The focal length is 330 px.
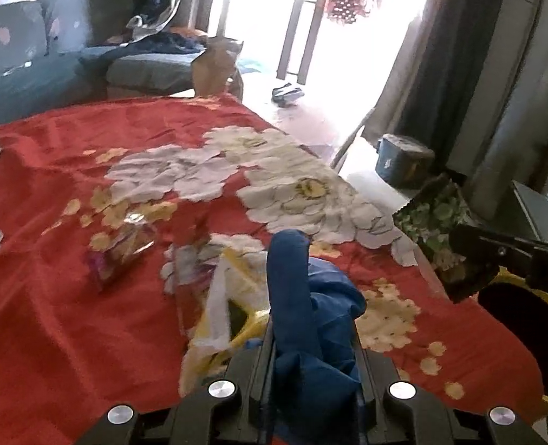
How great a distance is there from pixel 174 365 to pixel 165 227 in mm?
144

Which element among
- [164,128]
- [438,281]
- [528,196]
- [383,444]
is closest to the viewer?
[383,444]

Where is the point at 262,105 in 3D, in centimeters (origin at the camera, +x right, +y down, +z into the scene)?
(-5.0, -45.0, 122.6)

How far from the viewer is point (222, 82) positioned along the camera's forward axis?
99.6 centimetres

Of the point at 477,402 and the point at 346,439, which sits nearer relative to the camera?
the point at 346,439

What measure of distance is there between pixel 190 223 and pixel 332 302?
0.780ft

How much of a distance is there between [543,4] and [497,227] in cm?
132.9

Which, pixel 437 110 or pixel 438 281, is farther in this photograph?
pixel 437 110

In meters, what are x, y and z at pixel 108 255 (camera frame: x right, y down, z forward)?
(-0.131, 0.024, 0.239)

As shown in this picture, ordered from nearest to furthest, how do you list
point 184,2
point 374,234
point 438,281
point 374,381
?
point 374,381 → point 438,281 → point 374,234 → point 184,2

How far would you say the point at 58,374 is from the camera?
162 mm

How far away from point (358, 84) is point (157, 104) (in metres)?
2.357

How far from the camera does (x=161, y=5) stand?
6.761ft

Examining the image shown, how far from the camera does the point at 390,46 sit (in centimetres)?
236.2

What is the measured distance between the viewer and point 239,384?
0.077 m

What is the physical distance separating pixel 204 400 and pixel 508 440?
0.068 metres

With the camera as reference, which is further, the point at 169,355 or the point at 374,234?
the point at 374,234

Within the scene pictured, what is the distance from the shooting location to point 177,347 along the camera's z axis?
8.20 inches

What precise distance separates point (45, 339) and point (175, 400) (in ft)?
0.327

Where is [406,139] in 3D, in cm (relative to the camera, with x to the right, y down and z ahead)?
(79.4, -51.7, 186.6)

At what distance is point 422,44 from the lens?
1632mm

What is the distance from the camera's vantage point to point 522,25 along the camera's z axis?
4.209ft

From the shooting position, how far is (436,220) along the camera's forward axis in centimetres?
19.4
